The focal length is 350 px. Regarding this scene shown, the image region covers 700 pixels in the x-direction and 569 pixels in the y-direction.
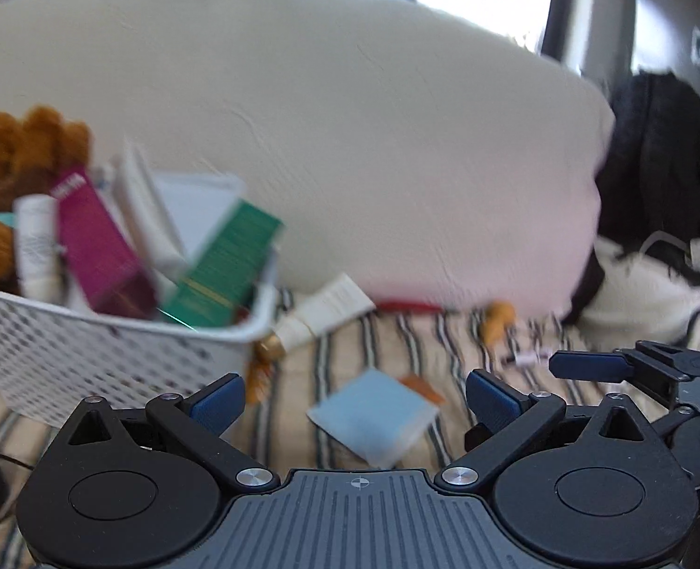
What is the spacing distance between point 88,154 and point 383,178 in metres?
0.357

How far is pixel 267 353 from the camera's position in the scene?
395mm

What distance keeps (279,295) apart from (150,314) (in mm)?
287

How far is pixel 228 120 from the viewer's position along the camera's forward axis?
1.324 ft

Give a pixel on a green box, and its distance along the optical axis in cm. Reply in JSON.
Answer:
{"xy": [224, 264], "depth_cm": 23.0}

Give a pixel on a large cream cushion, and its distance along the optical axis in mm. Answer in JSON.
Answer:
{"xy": [343, 138], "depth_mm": 431}

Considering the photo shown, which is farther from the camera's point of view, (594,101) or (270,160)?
(594,101)

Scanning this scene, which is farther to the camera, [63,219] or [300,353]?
[300,353]

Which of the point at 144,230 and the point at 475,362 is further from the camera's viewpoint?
the point at 475,362

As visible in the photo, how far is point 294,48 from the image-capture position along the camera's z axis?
1.298 ft

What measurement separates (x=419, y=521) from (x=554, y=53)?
1347mm

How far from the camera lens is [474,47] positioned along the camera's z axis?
424 mm

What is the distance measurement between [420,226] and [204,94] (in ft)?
1.155

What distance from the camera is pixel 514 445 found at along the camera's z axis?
0.218ft

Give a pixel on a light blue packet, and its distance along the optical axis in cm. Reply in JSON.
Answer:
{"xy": [371, 419], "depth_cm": 34.8}

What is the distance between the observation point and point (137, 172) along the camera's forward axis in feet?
0.752

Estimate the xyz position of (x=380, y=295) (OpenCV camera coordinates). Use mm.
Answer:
(45, 17, 507)

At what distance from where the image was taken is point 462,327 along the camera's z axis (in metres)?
0.510

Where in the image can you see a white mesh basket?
(109, 348)

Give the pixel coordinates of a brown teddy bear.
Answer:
(20, 152)

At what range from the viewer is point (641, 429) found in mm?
61

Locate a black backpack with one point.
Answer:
(661, 161)

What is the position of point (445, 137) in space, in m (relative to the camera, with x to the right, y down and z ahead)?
(0.133, -0.208, 0.449)
